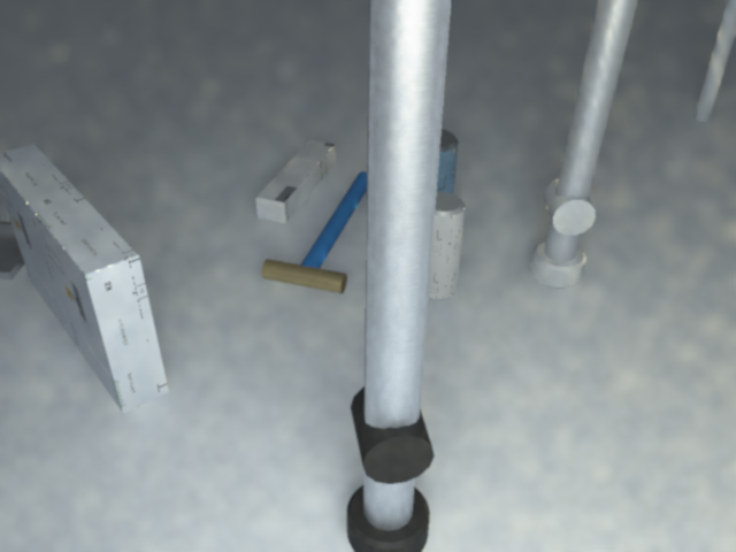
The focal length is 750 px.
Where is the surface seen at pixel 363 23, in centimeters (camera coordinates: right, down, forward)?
(-1.0, -61.7, 183.0)

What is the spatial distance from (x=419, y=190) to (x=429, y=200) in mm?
14

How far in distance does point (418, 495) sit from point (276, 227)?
53.1 centimetres

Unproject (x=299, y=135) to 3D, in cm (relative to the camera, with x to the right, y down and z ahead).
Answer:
(-12.3, -25.3, 134.3)

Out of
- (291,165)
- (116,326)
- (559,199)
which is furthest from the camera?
(291,165)

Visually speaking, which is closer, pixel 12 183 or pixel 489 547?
pixel 489 547

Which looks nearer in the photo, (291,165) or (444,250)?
(444,250)

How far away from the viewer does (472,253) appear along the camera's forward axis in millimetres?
1050

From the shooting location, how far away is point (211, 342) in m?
0.899

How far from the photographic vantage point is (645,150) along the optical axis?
1304 mm

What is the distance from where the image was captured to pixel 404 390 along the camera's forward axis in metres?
0.551

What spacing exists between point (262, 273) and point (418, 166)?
22.56 inches

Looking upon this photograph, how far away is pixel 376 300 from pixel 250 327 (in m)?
0.445

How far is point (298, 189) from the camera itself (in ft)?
3.699

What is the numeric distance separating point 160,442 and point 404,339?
37.3 centimetres

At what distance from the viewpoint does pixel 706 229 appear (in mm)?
1103

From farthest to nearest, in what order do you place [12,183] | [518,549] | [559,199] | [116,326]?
[559,199] > [12,183] > [116,326] > [518,549]

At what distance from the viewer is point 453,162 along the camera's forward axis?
109.5 centimetres

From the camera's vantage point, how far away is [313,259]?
0.995m

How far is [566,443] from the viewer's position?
777 millimetres

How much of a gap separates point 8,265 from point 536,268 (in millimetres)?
711

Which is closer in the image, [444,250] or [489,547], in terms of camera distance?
[489,547]

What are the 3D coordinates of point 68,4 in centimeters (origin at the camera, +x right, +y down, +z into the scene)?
(-77.7, -70.5, 194.1)
